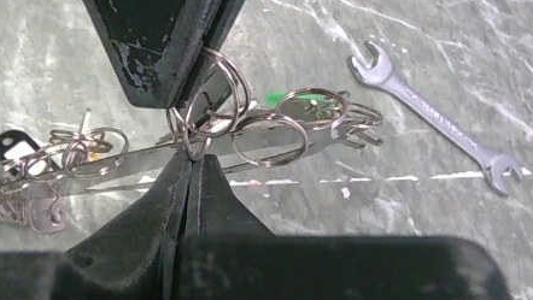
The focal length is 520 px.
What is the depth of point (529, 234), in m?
0.41
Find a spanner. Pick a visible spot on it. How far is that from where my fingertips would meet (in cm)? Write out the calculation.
Where the fingertips would meet: pixel (196, 167), depth: about 14.9 cm
Spanner: pixel (375, 76), depth: about 39.5 cm
Forward = object depth - fingertip depth = 39.5 - 14.9 = 24.6 cm
Right of the fingertips: about 12.6 cm
Down from the fingertips: about -3.7 cm
Total distance = sqrt(forward^2 + right^2 + down^2) = sqrt(24.6^2 + 12.6^2 + (-3.7)^2) = 27.9 cm
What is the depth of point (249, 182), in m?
0.35
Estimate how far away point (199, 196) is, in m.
0.11
